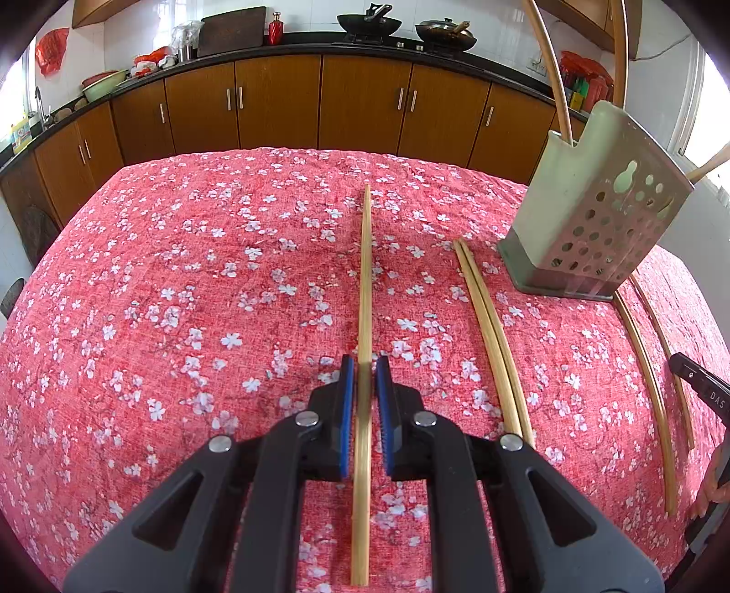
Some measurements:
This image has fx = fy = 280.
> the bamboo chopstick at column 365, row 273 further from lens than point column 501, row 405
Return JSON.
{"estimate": true}
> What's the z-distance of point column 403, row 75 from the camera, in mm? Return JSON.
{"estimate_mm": 916}
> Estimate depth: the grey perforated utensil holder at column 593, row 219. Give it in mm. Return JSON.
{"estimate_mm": 127}
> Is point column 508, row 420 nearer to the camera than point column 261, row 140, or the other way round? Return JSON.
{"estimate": "point column 508, row 420"}
